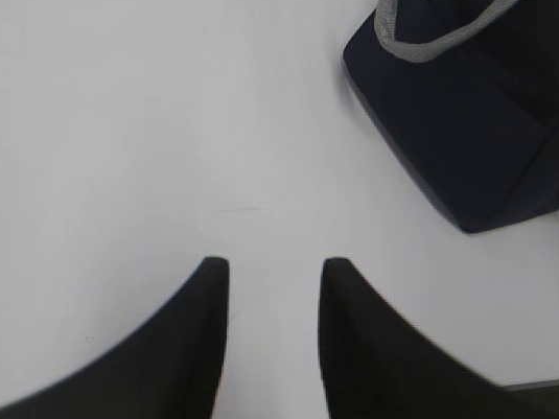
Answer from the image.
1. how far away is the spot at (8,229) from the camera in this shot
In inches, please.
15.2in
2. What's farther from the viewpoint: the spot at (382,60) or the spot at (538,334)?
the spot at (382,60)
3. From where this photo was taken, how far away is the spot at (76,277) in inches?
14.2in
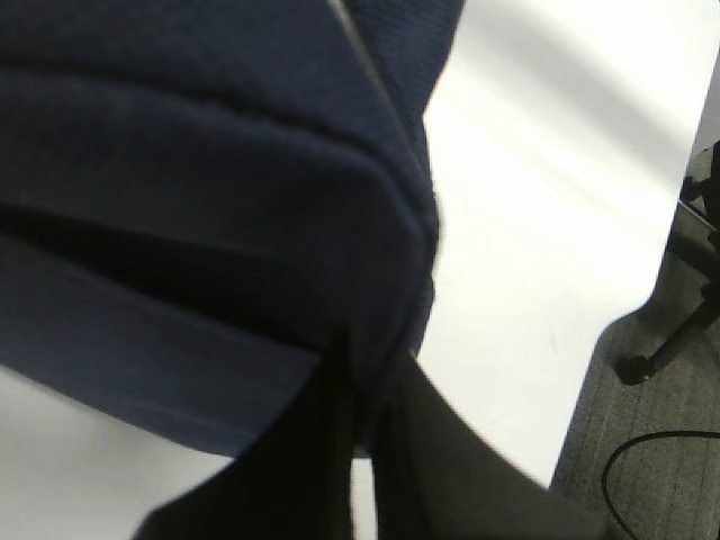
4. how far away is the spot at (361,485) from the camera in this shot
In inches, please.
8.4in
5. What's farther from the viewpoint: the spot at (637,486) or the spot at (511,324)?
the spot at (637,486)
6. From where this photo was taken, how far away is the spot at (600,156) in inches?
13.0in
